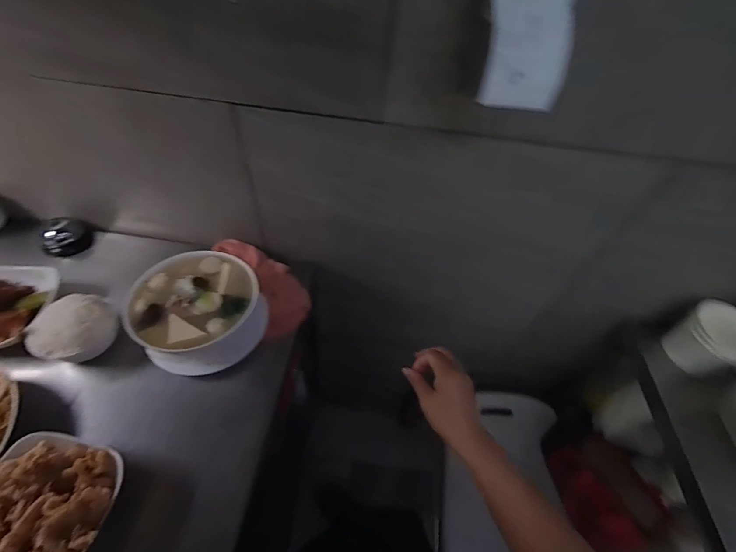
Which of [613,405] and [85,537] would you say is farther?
[613,405]

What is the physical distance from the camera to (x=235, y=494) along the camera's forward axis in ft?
1.691

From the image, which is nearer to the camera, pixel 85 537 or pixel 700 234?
pixel 85 537

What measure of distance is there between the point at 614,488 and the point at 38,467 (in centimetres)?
113.8

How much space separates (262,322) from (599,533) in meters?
0.960

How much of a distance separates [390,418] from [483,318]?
2.302ft

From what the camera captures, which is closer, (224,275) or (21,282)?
(224,275)

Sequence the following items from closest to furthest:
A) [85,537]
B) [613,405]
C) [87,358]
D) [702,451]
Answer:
[85,537]
[87,358]
[702,451]
[613,405]

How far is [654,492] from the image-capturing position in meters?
0.843

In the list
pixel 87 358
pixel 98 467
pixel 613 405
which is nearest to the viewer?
pixel 98 467

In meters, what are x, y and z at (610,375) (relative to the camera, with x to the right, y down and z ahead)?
(0.608, 0.251, 0.865)

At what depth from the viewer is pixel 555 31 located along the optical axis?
31.2 centimetres

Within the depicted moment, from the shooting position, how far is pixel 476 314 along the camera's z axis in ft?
2.703

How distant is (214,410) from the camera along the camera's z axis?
0.521 meters

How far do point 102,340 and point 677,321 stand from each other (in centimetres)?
101.5

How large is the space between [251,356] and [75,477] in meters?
0.247

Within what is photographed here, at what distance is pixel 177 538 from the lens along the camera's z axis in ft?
1.483

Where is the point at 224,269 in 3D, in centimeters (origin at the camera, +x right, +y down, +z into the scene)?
(-23.7, -1.0, 57.0)

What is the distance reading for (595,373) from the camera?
0.925 metres

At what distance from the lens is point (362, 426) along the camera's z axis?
1.313 meters

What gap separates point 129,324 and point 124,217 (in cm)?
36.7

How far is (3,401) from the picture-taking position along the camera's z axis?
458 mm

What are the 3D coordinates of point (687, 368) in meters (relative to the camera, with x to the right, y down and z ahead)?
(0.595, 0.172, 0.643)
